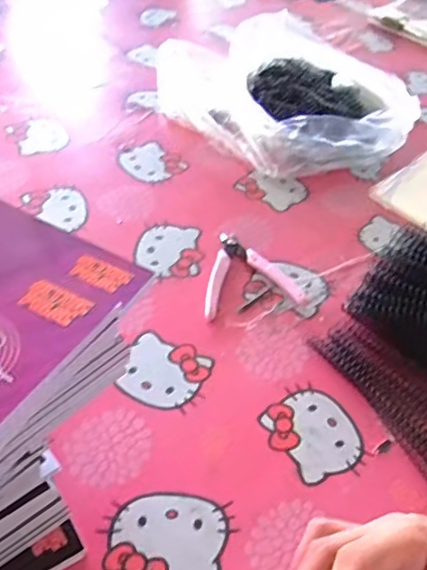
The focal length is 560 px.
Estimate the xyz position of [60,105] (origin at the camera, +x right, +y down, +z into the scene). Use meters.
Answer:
(-0.210, -0.246, 0.796)

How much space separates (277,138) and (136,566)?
0.512 metres

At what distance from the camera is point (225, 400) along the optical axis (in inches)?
18.92

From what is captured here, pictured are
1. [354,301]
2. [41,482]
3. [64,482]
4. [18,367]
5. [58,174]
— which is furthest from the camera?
[58,174]

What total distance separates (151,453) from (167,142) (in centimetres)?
43.8

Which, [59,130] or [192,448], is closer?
[192,448]

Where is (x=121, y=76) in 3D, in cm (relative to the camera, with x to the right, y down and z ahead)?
(-13.5, -30.7, 85.2)

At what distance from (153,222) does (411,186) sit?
395 mm

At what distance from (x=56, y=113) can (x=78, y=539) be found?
578mm

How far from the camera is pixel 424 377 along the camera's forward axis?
0.499 meters

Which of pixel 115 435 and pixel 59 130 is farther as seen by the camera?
pixel 59 130

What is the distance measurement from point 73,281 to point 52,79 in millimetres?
588

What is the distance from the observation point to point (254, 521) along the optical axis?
0.413 metres

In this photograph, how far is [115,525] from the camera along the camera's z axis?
0.404 m

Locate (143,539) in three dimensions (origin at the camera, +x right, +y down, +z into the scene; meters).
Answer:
(-0.050, 0.182, 0.397)

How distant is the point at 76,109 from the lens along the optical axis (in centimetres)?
78.7

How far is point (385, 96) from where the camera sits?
2.617 ft

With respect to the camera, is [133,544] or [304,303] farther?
[304,303]

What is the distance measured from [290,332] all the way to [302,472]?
0.142 m

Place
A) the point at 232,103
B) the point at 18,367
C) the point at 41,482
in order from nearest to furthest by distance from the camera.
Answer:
the point at 18,367 → the point at 41,482 → the point at 232,103

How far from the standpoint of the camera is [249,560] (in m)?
0.393

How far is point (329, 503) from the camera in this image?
0.422 m

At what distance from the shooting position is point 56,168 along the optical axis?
692 mm
